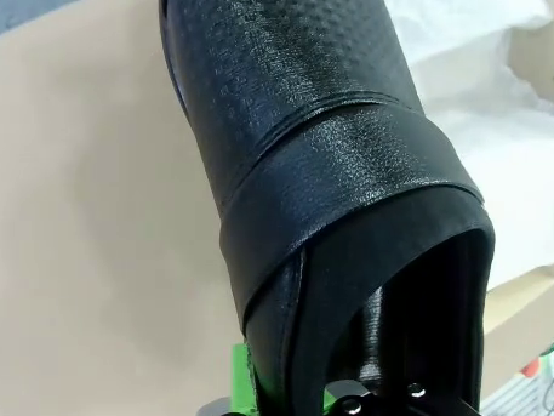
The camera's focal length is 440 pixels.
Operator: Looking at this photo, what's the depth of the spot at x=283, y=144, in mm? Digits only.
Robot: 103
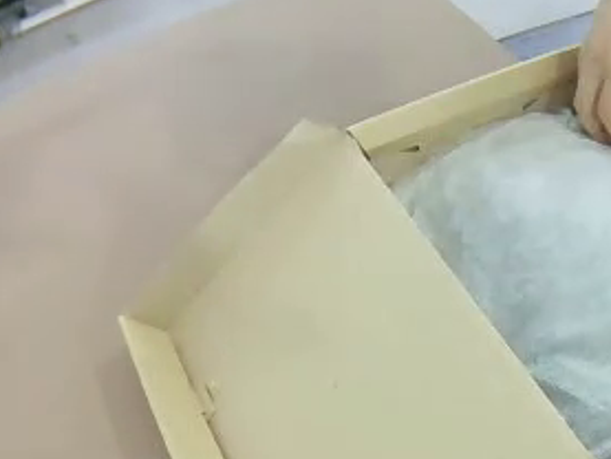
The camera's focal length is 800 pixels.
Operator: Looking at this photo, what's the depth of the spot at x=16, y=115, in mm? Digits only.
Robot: 969
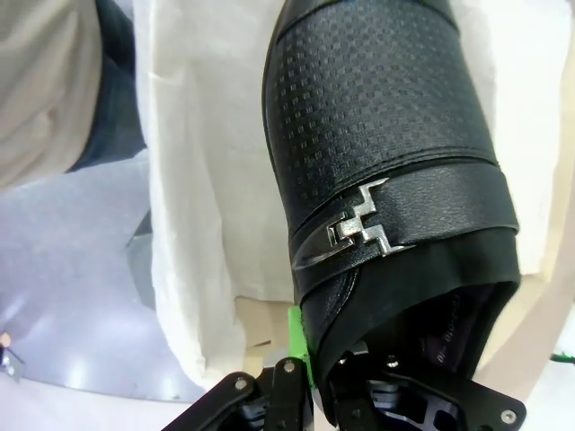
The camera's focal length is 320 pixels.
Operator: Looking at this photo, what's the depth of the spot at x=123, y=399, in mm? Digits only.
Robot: 1523
